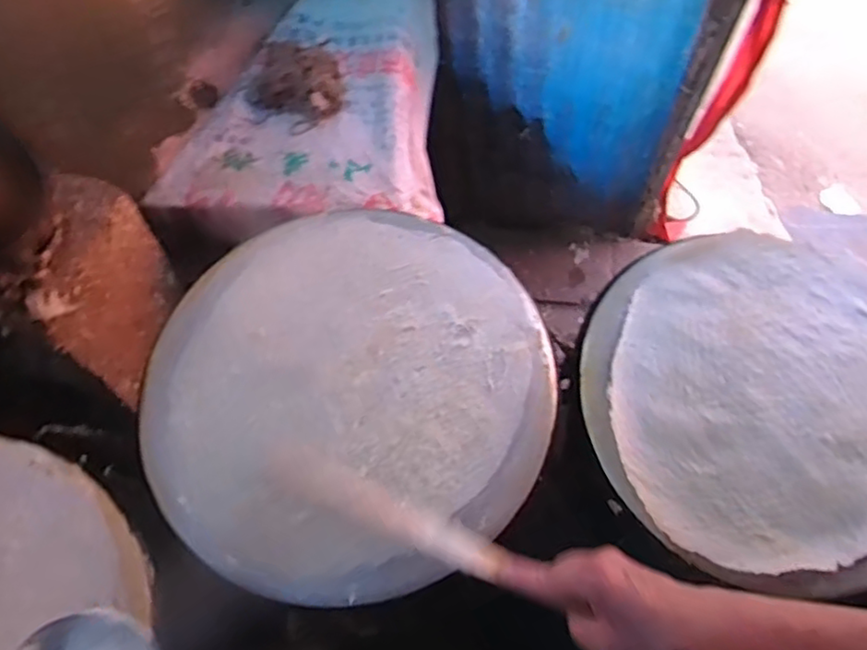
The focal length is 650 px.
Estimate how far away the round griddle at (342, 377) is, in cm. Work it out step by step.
Edge pixels: (138, 408), (557, 408)
Real size ≈ 39.1 cm
Size in pixels = 557 − 138 = 419 px
Distance = focal length × real size ÷ size in pixels = 650 × 39.1 ÷ 419 = 60.7 cm
